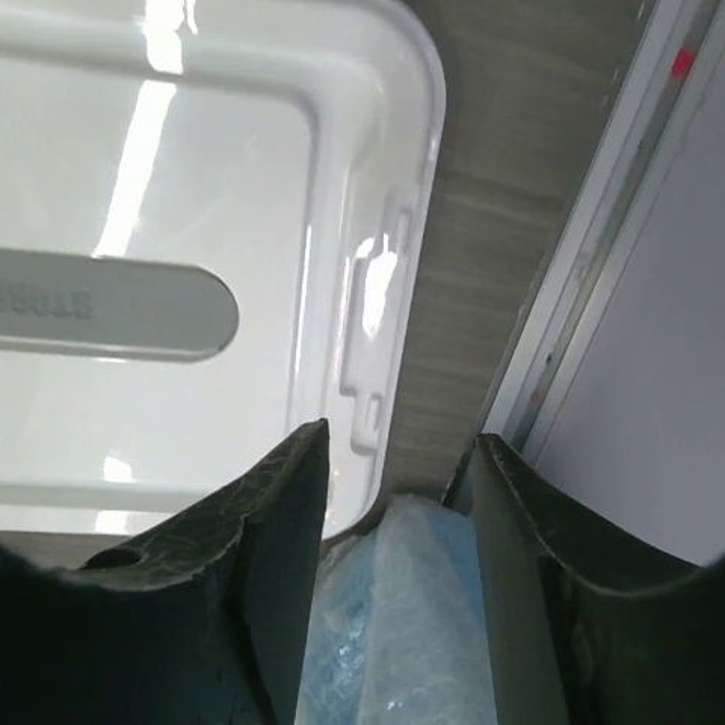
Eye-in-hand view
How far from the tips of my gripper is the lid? It measures 13.6 cm.
